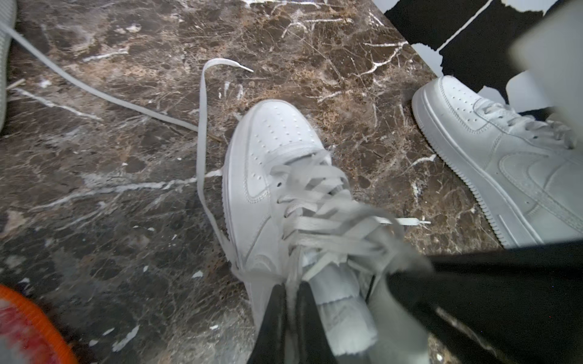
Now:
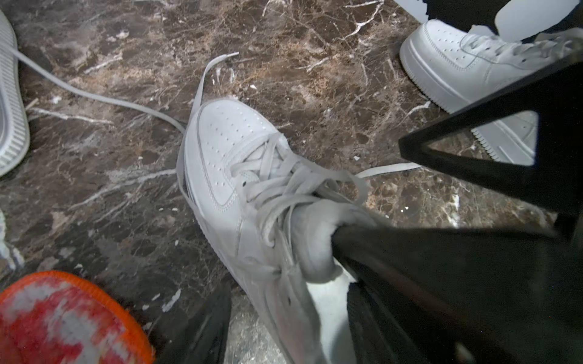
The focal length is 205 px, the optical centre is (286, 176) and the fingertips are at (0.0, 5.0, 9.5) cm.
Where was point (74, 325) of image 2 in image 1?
[2, 356]
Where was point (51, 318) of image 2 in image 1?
out of view
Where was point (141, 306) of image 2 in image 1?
[89, 341]
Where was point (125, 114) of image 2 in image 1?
[118, 113]
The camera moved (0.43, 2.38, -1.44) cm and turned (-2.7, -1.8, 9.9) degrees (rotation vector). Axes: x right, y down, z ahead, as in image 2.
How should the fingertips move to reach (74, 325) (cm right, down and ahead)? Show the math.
Same point in image 1: (2, 356)
Lens distortion: small, but non-square pixels can throw off triangulation
Depth ≈ 15.0 cm
Right of the camera ≈ -15.6 cm
Down from the camera ≈ 10.3 cm
From the fingertips = (right, down, depth) - fingertips = (-15.6, 10.3, 15.0) - (0.0, 5.0, 9.5) = (-15.6, 5.3, 5.5) cm
Is that point where the fingertips would close? no
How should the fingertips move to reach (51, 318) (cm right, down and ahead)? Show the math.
Same point in image 1: out of view, so can't triangulate
Depth ≈ 14.9 cm
Right of the camera ≈ -17.1 cm
Down from the camera ≈ 9.7 cm
From the fingertips = (right, down, depth) - fingertips = (-17.1, 9.7, 14.9) - (0.0, 5.0, 9.5) = (-17.1, 4.7, 5.4) cm
Is that point where the fingertips would close? no
